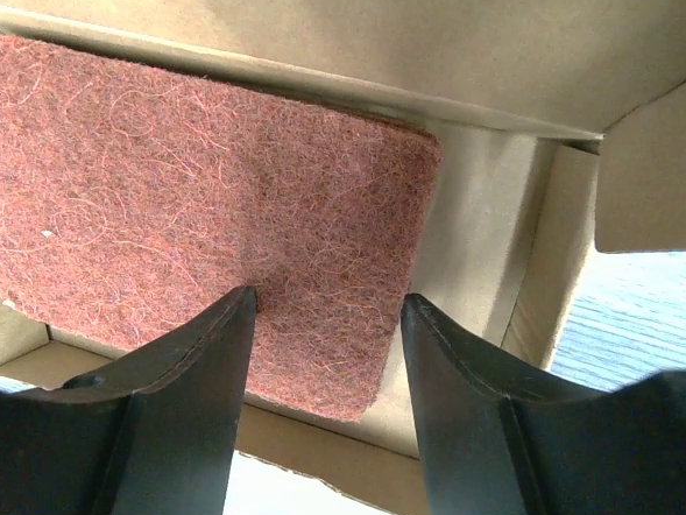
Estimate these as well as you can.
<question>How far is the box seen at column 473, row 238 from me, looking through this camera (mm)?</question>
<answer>Around 147mm</answer>
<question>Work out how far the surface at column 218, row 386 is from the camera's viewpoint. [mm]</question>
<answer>Around 104mm</answer>
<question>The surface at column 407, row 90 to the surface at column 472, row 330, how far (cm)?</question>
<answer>Around 8.5cm</answer>
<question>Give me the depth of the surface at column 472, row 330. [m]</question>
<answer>Around 0.158m</answer>
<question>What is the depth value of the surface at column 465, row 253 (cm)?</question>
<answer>Around 14.9cm</answer>
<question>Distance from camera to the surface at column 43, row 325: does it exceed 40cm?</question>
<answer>No</answer>
